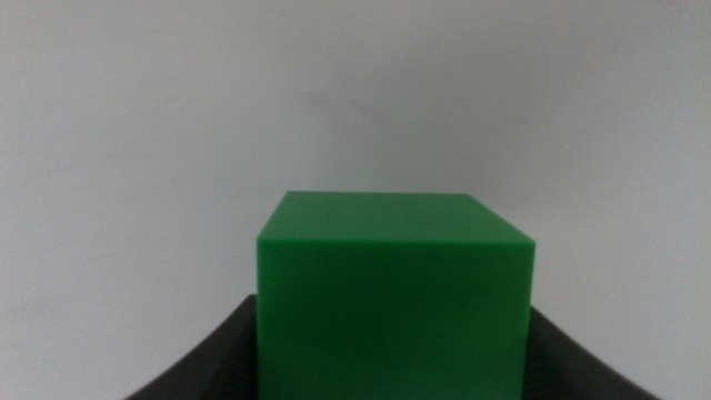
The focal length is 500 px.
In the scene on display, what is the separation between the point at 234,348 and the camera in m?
0.091

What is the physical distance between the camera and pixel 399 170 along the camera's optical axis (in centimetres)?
17.7

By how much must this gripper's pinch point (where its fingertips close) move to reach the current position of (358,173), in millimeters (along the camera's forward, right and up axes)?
(58, -4, 42)

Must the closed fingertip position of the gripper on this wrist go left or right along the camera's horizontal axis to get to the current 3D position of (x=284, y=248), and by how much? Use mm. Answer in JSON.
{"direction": "left", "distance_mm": 19}

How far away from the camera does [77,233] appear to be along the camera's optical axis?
179 mm

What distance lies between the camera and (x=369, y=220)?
115 mm

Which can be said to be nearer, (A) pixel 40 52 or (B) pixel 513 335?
(B) pixel 513 335

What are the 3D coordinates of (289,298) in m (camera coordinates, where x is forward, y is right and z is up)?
(0.097, -0.011, -0.018)

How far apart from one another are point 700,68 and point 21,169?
9.38 inches

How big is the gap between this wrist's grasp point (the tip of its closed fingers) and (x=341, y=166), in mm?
74

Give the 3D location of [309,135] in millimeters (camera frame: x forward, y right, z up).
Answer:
(175, -14, 24)

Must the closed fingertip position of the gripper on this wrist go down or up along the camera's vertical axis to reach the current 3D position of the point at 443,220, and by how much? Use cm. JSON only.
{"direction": "up", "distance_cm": 2.8}

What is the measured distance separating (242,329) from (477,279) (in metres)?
0.046

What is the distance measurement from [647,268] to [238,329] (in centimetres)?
15.4

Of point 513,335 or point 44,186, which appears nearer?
point 513,335

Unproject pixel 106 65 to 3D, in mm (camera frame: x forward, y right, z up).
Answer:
(172, -82, 47)

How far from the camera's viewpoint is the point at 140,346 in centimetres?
18.5

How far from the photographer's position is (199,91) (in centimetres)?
17.3

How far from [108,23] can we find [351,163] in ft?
0.309

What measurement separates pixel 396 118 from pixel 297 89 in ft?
0.117

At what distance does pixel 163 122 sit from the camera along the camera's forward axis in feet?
0.572

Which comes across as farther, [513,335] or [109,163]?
[109,163]

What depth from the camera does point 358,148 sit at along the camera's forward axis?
0.176 meters

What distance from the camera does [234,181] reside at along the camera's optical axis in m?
0.178

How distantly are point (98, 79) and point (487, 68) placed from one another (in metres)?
0.133
